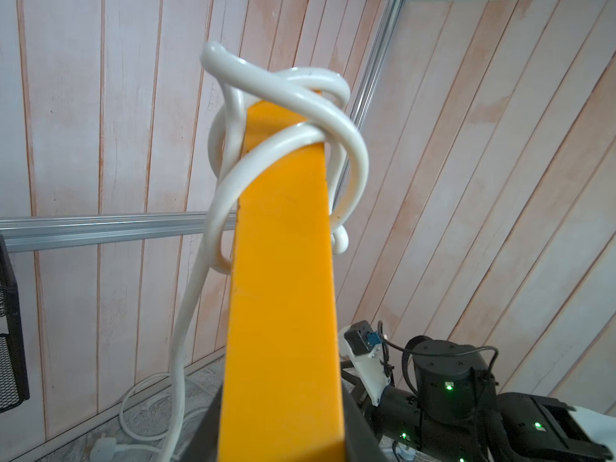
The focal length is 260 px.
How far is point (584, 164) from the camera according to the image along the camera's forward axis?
1.893 feet

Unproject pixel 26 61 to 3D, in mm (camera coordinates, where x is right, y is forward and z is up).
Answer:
(-300, 247, 170)

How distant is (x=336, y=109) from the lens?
3.25 inches

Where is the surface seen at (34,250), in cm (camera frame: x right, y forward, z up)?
(-31.5, 26.5, -2.0)

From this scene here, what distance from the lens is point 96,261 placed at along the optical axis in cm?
36.1

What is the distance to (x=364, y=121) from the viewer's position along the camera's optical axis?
31.01 inches

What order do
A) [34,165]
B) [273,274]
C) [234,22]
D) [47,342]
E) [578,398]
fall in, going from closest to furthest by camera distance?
[273,274], [34,165], [47,342], [234,22], [578,398]

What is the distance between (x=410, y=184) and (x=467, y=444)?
0.570 meters

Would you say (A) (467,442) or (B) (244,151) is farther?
(A) (467,442)

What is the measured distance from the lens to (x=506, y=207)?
0.643 meters

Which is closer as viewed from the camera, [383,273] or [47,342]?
[47,342]

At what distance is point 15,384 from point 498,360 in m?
0.886

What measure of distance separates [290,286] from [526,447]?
343 millimetres

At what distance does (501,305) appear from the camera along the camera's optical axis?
0.660 metres

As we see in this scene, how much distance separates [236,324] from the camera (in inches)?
2.62

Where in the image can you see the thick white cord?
[302, 100]

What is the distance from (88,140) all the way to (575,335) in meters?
0.945

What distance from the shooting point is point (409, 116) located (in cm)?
72.7
